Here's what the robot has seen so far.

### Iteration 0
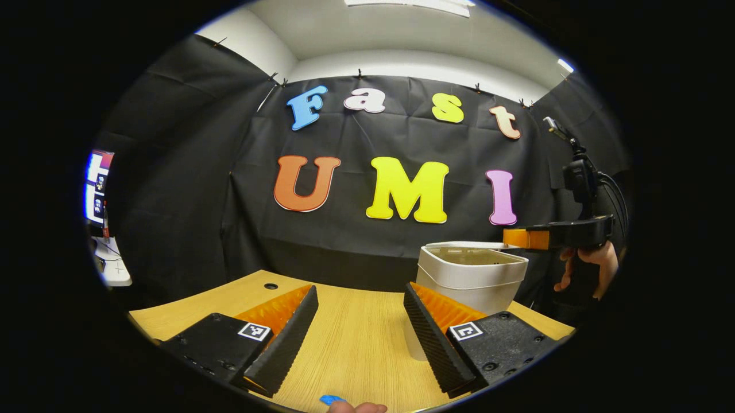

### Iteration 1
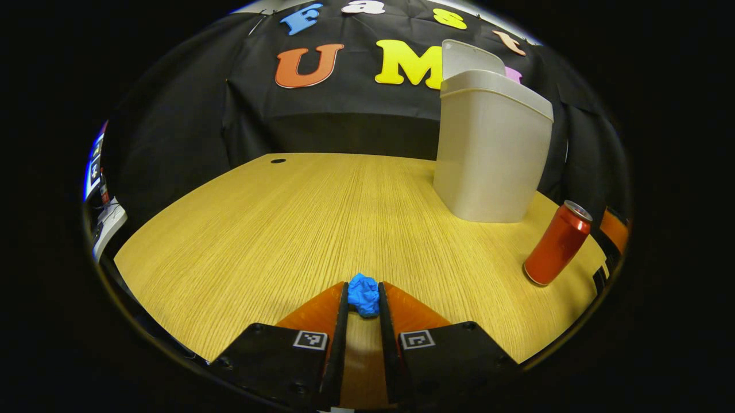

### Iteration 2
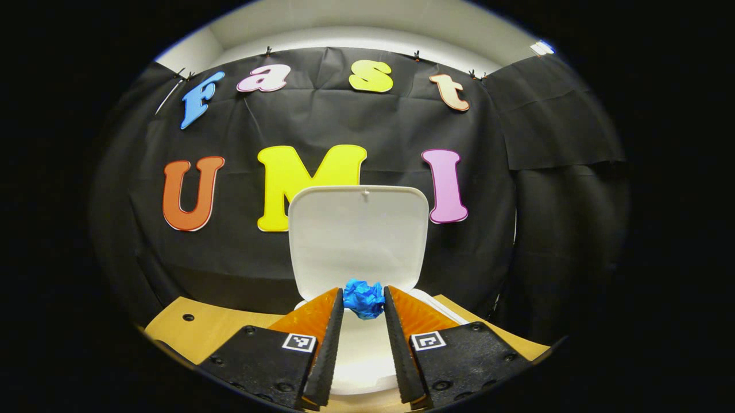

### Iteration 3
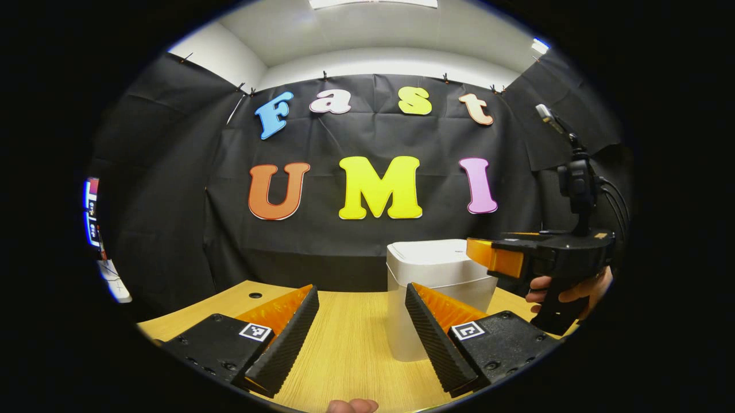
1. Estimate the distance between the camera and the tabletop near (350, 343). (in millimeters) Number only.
313
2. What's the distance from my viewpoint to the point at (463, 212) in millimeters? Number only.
665
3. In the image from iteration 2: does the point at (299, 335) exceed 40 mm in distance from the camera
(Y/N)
Y
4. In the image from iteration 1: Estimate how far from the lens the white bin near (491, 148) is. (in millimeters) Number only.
206
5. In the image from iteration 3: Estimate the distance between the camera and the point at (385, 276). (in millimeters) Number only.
637
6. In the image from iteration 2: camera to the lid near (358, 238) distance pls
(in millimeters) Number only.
211
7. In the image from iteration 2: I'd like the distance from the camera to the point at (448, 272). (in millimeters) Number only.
591
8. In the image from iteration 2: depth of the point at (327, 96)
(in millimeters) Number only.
488
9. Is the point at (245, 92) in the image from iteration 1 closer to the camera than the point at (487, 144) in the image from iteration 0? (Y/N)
Y
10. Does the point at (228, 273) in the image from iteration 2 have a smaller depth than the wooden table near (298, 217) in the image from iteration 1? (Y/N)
N
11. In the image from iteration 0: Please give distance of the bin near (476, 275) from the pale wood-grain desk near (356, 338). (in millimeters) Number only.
317
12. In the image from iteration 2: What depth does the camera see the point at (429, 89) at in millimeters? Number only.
581
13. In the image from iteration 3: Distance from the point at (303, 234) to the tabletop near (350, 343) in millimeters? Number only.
464
